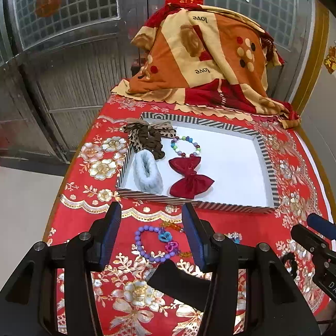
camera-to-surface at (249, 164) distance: 0.363 metres
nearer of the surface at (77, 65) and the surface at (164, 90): The surface at (164, 90)
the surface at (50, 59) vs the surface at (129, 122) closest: The surface at (129, 122)
